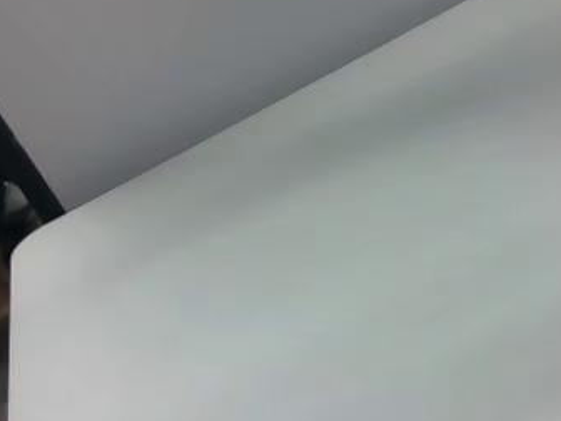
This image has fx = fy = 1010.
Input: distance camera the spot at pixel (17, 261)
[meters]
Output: 0.727 m
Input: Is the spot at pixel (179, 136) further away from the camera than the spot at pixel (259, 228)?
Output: Yep
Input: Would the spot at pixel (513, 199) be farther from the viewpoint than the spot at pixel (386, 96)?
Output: Nope
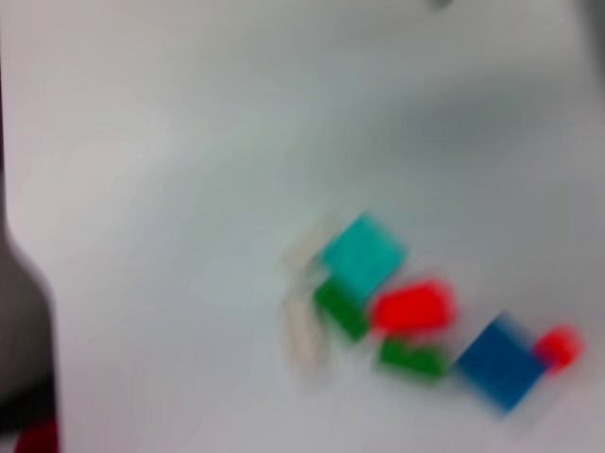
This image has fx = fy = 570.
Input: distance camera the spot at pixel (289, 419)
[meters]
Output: 0.266 m
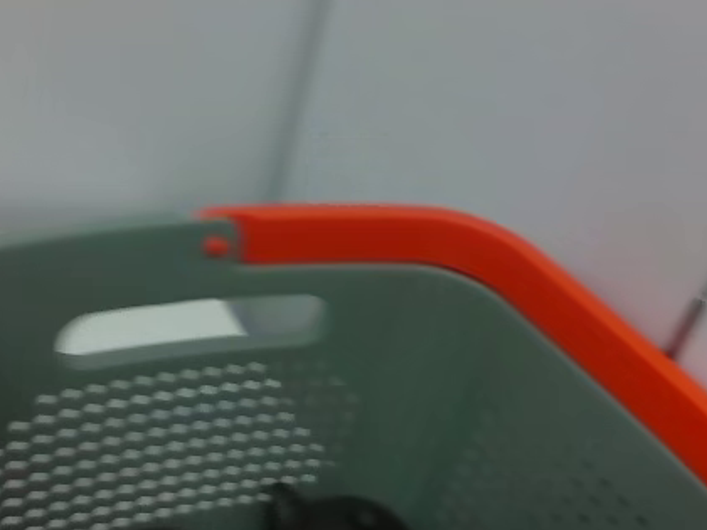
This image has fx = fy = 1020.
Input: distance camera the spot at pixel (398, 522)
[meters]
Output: 0.469 m
